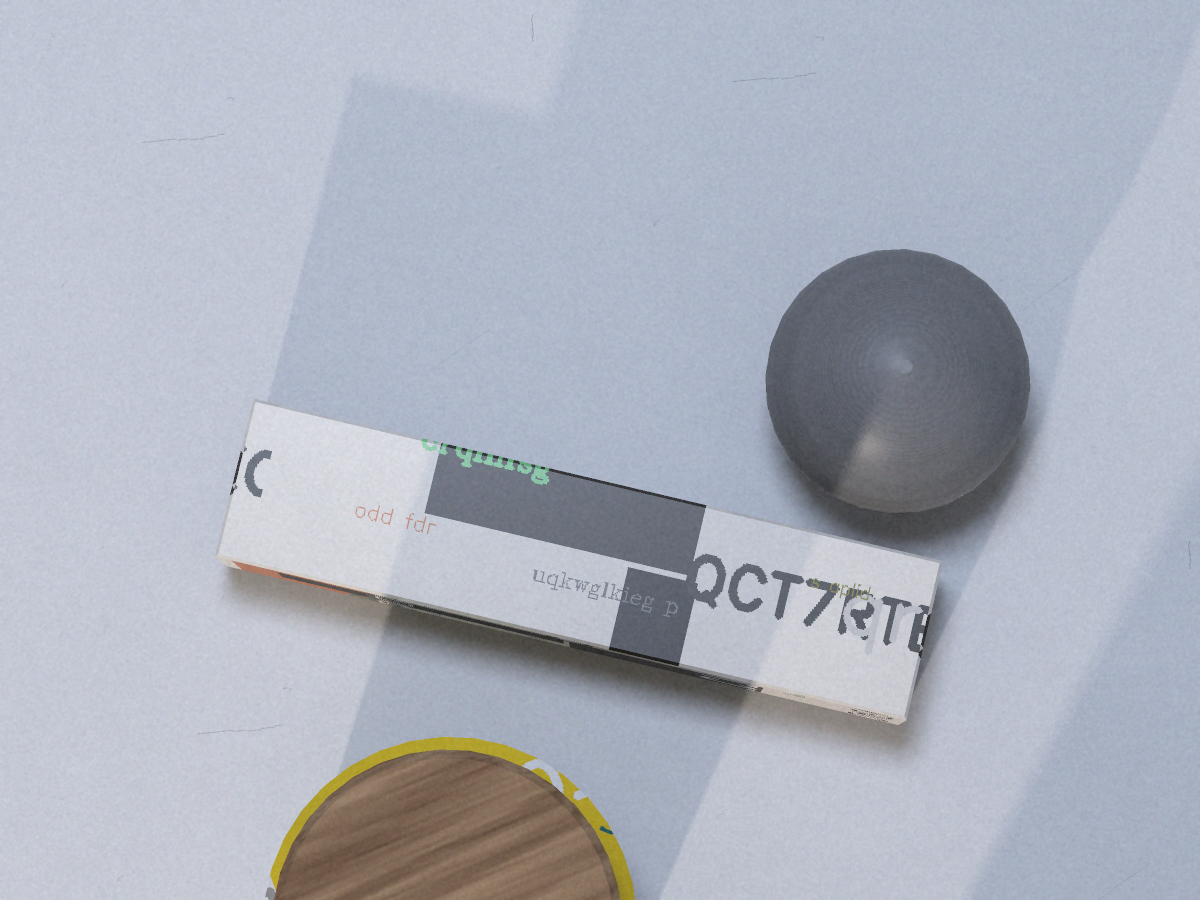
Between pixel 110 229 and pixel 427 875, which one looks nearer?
pixel 427 875

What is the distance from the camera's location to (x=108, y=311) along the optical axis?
1.186 m

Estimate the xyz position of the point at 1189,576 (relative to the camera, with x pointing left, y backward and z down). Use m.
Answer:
(-0.152, -1.179, 0.033)

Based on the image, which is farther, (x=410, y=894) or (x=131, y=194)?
(x=131, y=194)

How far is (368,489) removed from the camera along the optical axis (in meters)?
1.145

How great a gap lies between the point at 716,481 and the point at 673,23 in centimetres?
12.1

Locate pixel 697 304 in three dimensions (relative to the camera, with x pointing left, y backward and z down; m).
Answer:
(-0.025, -1.186, -0.038)

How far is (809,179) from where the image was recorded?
118.9 centimetres

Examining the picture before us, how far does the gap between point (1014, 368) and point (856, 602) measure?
0.232ft

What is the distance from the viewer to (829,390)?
1.123 meters

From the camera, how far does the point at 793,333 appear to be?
1135 mm

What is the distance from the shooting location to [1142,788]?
1.173 metres

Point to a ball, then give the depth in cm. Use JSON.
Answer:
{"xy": [897, 381], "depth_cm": 111.7}

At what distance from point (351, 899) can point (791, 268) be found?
0.241 meters

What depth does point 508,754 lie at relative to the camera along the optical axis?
105.1 centimetres

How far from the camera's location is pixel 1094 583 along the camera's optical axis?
117.9 cm

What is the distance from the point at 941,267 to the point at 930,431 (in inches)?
1.74
